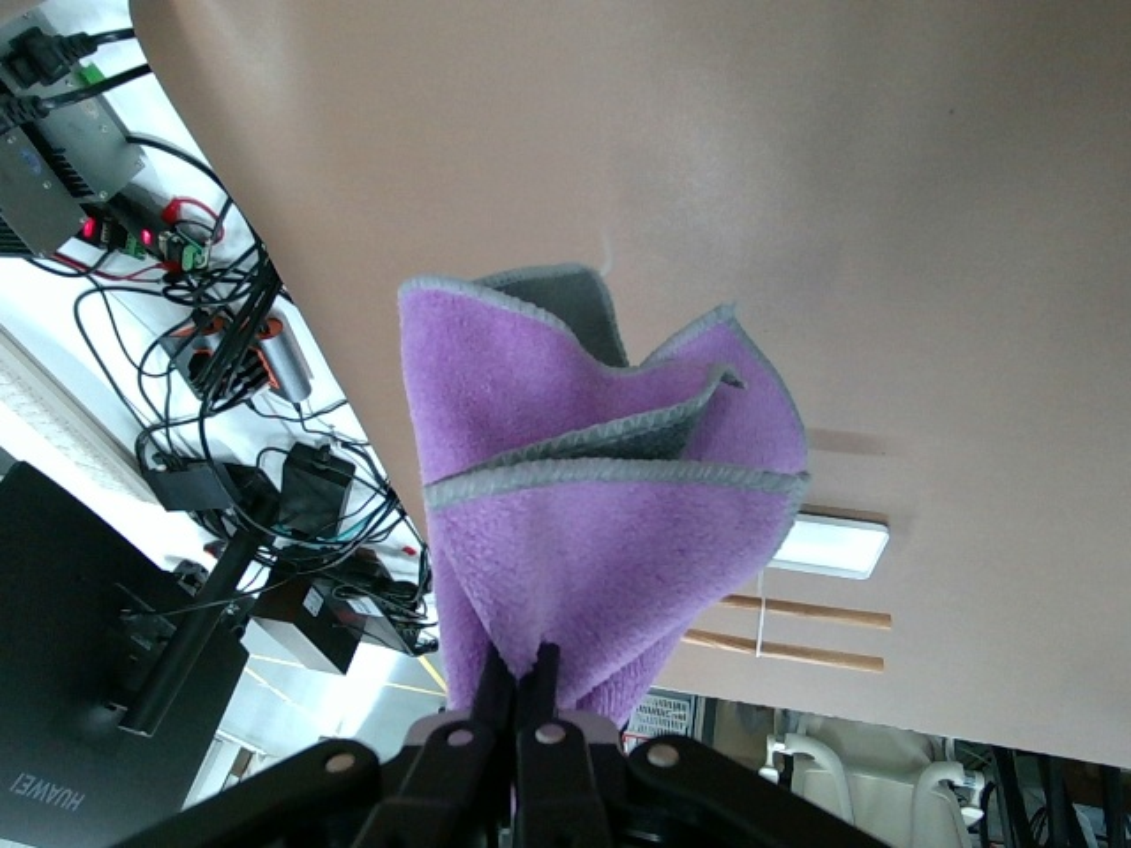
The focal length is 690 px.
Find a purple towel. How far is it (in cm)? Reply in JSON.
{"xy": [607, 495], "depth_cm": 14.9}
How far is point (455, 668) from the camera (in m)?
0.154
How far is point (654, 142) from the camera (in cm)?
43.4
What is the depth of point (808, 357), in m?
0.548
